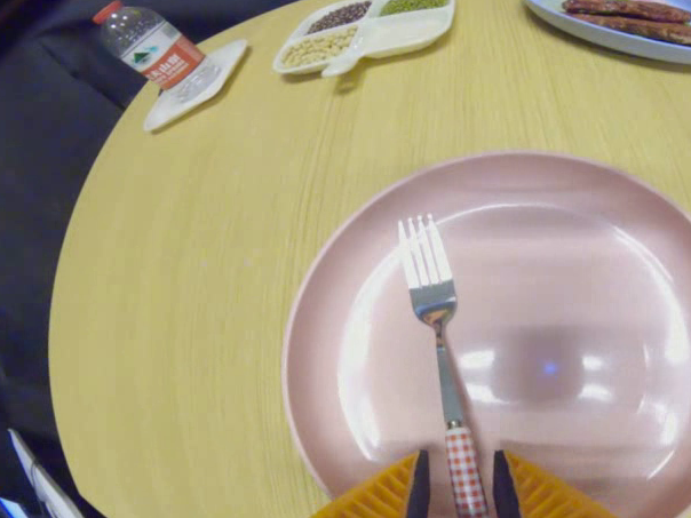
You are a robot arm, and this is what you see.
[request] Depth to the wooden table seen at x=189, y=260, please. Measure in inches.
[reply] It's 9.7 in away.
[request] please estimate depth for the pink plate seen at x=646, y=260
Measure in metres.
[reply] 0.120 m or so.
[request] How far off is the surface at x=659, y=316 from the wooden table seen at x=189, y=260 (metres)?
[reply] Roughly 0.280 m.
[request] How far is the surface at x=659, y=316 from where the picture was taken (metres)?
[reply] The depth is 0.112 m.
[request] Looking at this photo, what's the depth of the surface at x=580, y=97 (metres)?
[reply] 0.172 m from the camera.
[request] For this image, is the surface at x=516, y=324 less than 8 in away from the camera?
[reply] Yes
